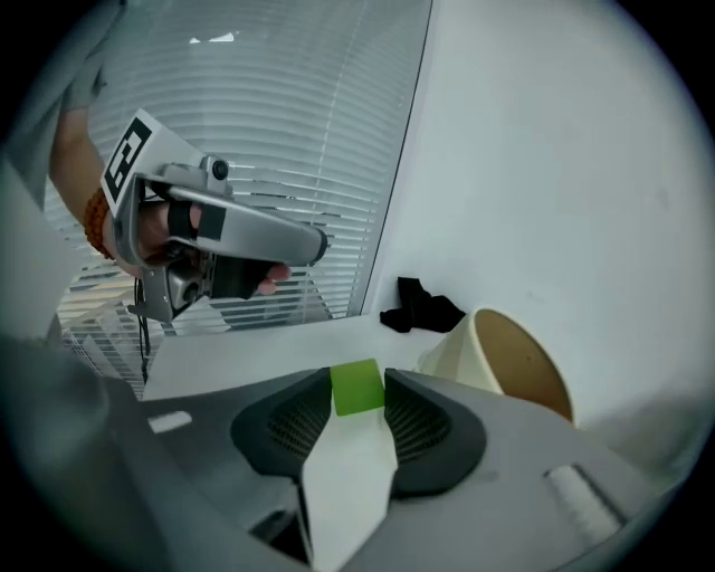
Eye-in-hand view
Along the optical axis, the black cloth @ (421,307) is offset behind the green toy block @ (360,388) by 38.8 centimetres.
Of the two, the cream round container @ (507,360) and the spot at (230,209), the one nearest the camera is the spot at (230,209).
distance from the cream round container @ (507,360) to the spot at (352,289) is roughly 37.5 centimetres
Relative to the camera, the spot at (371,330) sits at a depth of 43.2 centimetres.
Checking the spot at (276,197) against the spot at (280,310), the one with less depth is the spot at (276,197).
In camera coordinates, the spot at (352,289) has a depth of 46.1 centimetres.
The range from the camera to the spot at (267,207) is 27.8 centimetres.
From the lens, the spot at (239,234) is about 7.7 centimetres away.
